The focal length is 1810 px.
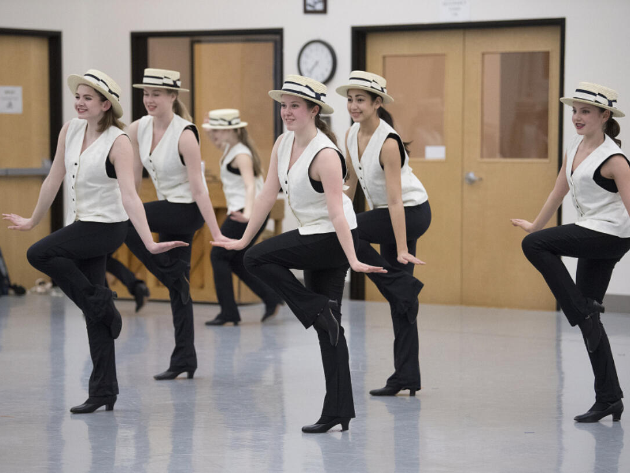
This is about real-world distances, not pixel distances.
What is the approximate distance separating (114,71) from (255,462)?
10.4 m

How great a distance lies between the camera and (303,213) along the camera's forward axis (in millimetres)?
7388

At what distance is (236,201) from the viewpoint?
43.6ft

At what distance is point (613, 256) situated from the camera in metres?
7.92

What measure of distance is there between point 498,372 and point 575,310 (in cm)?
226

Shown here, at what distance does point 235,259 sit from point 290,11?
3170 millimetres

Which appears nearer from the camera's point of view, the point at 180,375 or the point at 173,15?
the point at 180,375

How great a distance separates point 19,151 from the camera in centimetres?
1653

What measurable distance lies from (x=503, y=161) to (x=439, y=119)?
728 millimetres

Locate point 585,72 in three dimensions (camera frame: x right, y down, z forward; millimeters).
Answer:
(2102, -1271, 14080)

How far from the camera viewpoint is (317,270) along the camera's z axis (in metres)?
7.58

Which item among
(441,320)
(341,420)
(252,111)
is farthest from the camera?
(252,111)

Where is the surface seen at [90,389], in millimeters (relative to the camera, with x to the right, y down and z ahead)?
(-1028, 702, 8297)

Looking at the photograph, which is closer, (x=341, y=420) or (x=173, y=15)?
(x=341, y=420)

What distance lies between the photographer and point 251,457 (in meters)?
7.00

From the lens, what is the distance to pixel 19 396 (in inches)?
348

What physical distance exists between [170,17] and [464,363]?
6.85m

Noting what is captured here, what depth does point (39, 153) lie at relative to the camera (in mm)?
16796

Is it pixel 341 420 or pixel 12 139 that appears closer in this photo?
pixel 341 420

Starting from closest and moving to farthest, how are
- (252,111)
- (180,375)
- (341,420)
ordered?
(341,420), (180,375), (252,111)

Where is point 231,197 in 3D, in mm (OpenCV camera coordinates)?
(-616, -289, 13311)

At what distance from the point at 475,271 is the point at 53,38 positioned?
4635 millimetres

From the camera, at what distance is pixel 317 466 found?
265 inches
